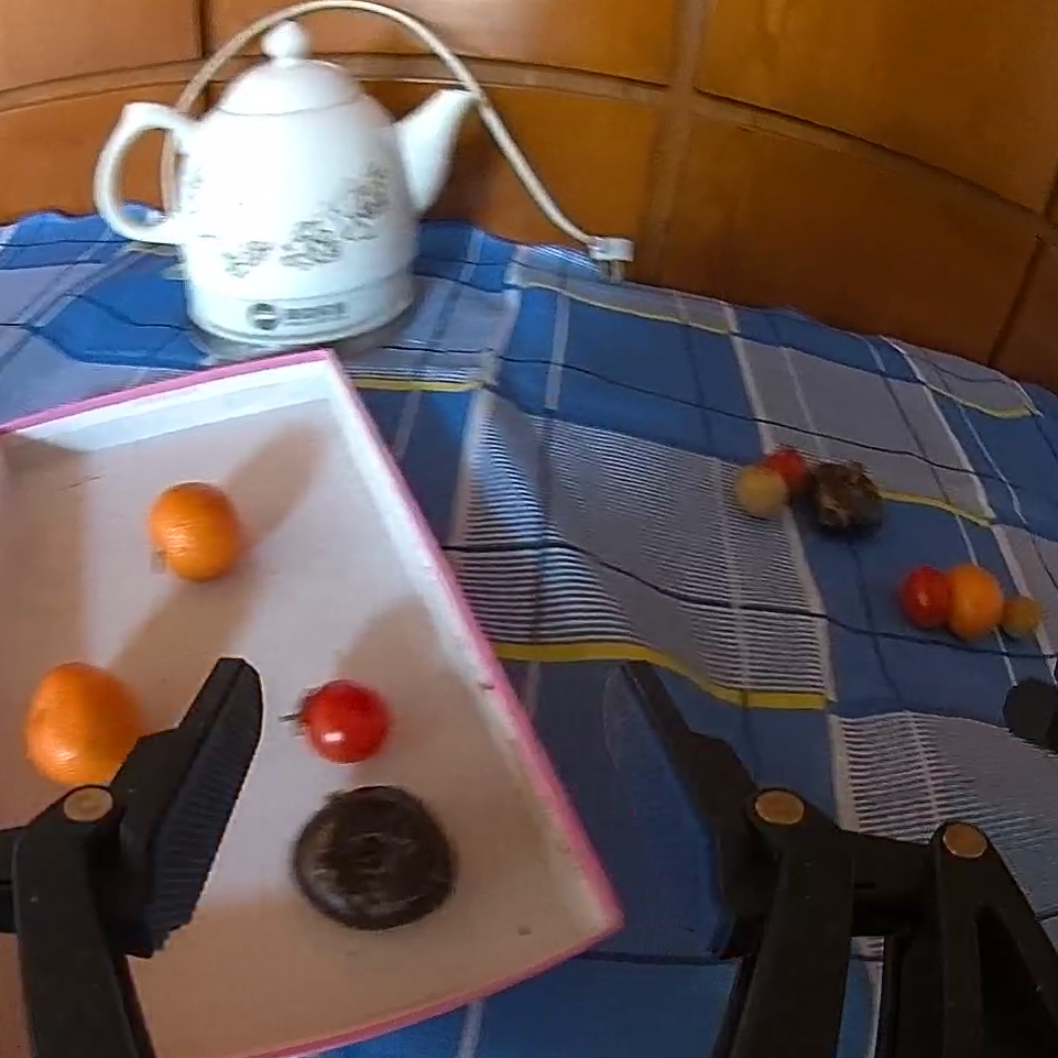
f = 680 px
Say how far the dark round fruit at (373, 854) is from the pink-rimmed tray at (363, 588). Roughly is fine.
My estimate is 119 millimetres.
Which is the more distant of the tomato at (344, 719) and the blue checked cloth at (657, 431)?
My answer is the blue checked cloth.
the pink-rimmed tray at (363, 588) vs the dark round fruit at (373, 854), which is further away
The pink-rimmed tray is further away.
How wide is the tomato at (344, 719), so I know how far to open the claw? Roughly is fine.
About 27 millimetres.
